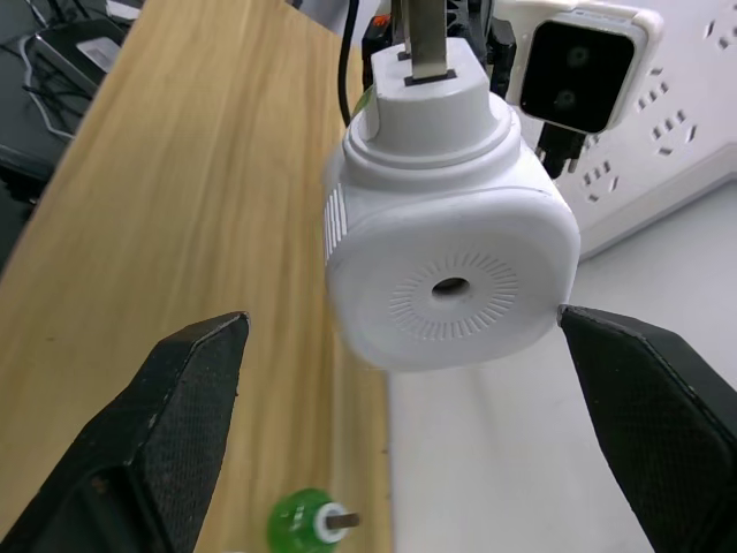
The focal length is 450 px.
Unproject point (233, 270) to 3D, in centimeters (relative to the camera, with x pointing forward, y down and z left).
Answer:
(36.0, -0.8, 11.0)

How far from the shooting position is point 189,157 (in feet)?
1.27

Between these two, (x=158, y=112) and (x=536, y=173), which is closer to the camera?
(x=536, y=173)

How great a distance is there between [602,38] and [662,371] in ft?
0.49

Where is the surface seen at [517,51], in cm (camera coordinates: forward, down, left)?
(18.8, -9.7, -6.2)

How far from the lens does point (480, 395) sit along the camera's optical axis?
0.32m

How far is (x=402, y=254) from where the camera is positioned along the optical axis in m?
0.09

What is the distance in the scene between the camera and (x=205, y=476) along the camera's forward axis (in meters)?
0.07

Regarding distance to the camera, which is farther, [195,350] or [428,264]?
[428,264]

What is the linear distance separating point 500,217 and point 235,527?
0.27 metres

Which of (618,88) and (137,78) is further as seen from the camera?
(137,78)

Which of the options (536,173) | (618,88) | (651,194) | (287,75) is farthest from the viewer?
(287,75)

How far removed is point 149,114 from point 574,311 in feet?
1.32

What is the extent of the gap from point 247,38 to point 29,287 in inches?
15.46

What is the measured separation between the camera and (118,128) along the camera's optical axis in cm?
36.0

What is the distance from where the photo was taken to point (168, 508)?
0.203ft

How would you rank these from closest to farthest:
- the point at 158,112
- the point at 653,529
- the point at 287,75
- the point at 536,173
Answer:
the point at 653,529 → the point at 536,173 → the point at 158,112 → the point at 287,75

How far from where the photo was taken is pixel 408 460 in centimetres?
36.8

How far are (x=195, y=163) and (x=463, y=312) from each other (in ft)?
1.14

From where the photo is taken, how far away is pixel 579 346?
92 millimetres

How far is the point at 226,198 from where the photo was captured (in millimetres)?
391

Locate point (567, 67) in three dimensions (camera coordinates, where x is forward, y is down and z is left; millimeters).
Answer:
(180, -86, -80)

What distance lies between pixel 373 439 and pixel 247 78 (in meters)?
0.40
